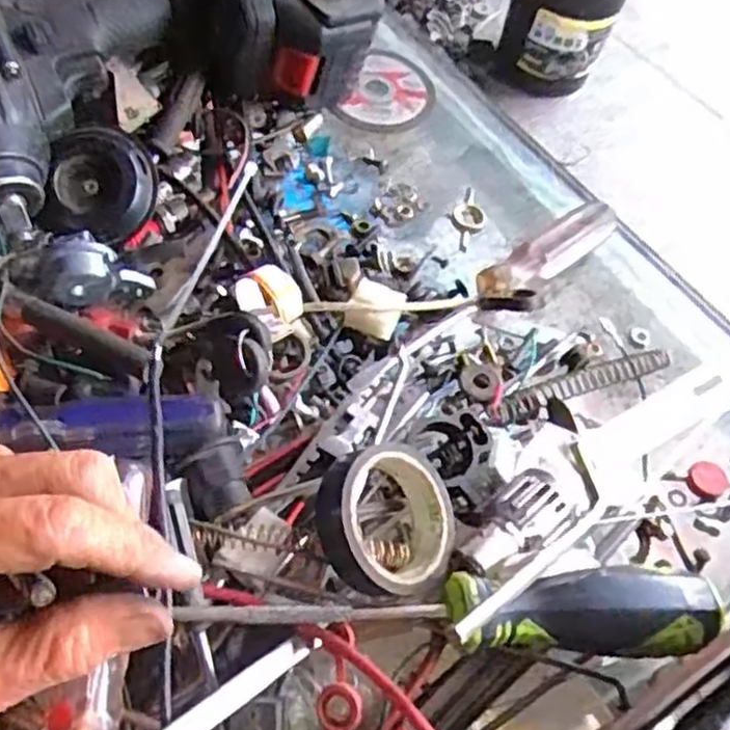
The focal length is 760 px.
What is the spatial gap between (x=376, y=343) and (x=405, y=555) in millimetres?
115

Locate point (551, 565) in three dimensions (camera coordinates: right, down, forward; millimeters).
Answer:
(74, 80, 309)

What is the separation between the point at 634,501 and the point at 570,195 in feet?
0.65

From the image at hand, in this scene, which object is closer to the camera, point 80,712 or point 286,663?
point 80,712

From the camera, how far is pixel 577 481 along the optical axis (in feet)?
1.16

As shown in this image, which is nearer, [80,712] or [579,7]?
[80,712]

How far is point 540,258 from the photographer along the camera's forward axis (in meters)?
0.41

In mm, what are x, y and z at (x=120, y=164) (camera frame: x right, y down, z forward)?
(-132, -108, 402)

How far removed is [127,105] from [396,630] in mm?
318

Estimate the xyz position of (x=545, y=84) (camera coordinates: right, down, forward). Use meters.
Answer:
(0.469, -0.735, 2.056)

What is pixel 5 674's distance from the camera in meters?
0.20

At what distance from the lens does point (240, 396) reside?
34.6 centimetres

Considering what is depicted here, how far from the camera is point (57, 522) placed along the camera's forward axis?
192 millimetres

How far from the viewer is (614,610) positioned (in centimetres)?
28.8

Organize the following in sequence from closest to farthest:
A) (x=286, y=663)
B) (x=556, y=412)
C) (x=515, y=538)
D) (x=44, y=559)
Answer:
1. (x=44, y=559)
2. (x=286, y=663)
3. (x=515, y=538)
4. (x=556, y=412)

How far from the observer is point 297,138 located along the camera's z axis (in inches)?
18.46

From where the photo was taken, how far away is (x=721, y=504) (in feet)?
1.19

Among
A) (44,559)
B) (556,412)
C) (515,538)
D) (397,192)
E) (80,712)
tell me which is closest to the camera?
(44,559)

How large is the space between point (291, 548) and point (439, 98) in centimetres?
32.8

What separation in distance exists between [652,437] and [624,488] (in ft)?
0.11

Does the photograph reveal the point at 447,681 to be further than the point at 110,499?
Yes

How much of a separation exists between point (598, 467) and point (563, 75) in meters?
1.90

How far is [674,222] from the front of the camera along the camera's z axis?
2019 mm
